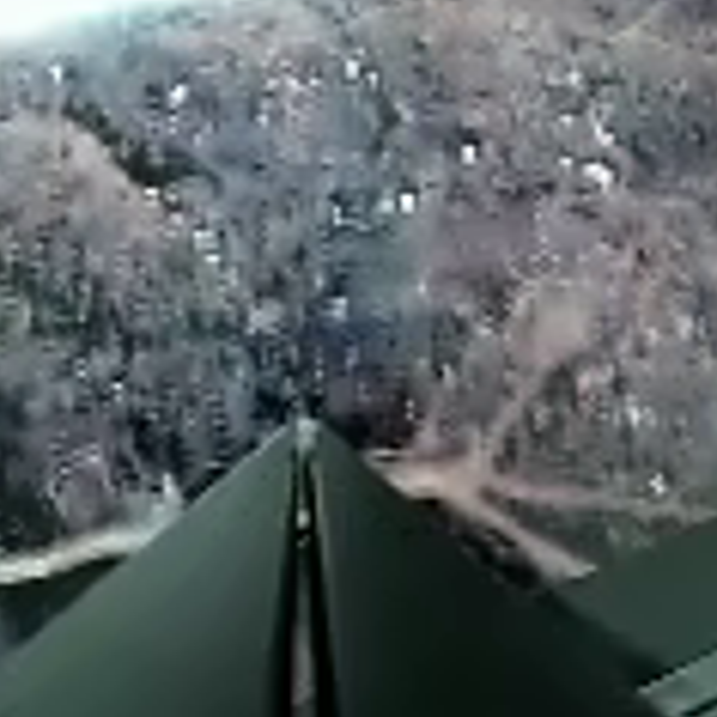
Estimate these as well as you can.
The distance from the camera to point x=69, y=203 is 40 cm.
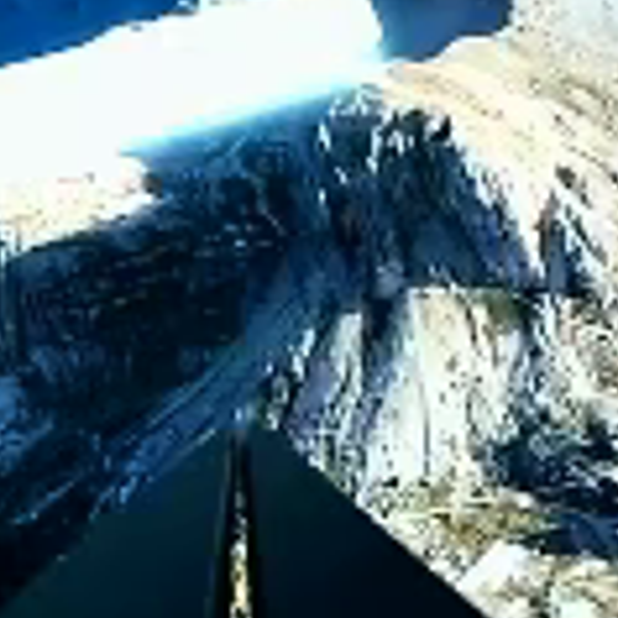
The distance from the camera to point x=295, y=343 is 50 cm.
